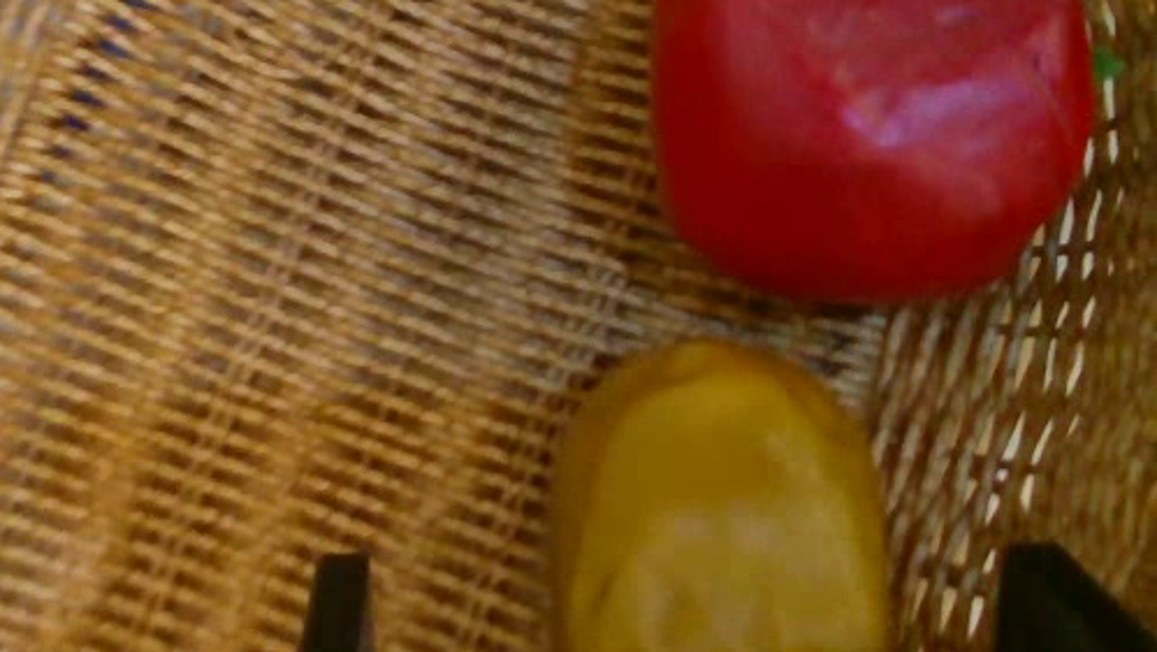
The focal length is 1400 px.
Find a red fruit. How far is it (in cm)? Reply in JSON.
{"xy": [870, 61], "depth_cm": 20.9}
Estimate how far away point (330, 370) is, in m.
0.277
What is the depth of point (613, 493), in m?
0.221
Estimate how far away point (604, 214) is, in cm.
27.6
